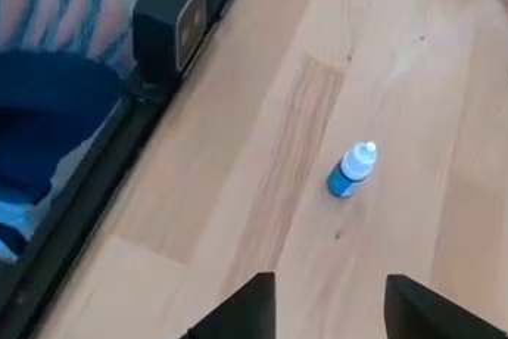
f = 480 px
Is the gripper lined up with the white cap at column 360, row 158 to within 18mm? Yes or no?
no
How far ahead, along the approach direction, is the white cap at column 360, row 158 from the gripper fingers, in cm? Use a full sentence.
The white cap at column 360, row 158 lies ahead of the gripper tips, along the gripper axis, by 17.3cm.
